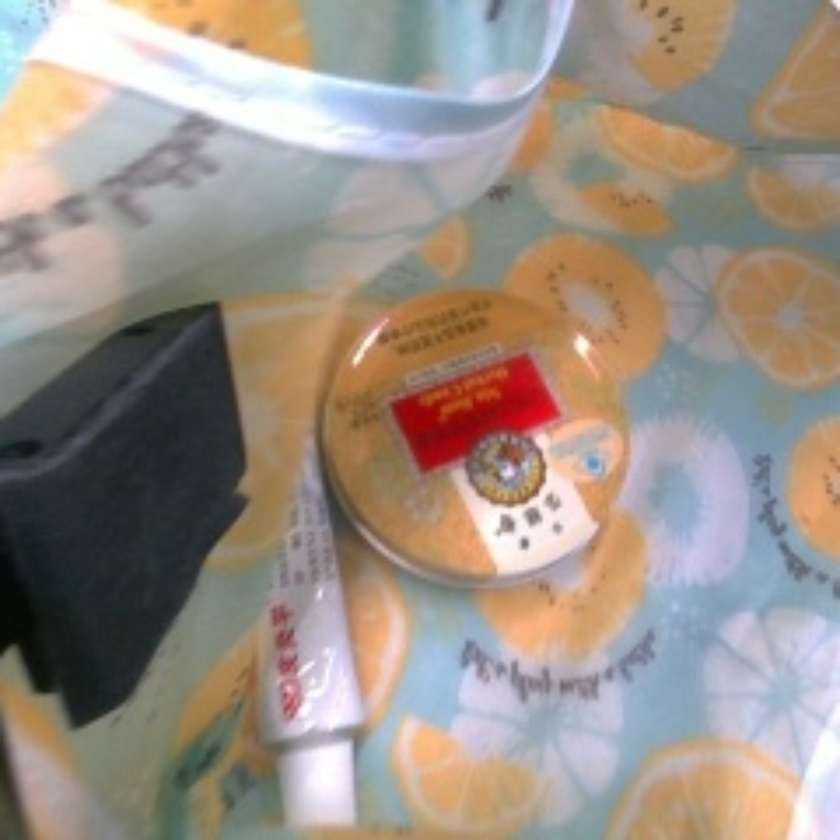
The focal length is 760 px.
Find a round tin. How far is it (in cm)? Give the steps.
Location: (477, 432)
Edge pixels: (335, 391), (617, 485)
Size in the image = sqrt((617 - 335)^2 + (485 - 391)^2) = 297 px
Physical size: about 6.7 cm
Distance = focal length * physical size / size in the image = 760 * 6.7 / 297 = 17.1 cm
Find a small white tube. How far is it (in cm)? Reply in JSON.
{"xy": [309, 673], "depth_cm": 14.8}
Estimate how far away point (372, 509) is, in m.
0.162
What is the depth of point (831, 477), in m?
0.215
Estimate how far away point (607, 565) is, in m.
0.190
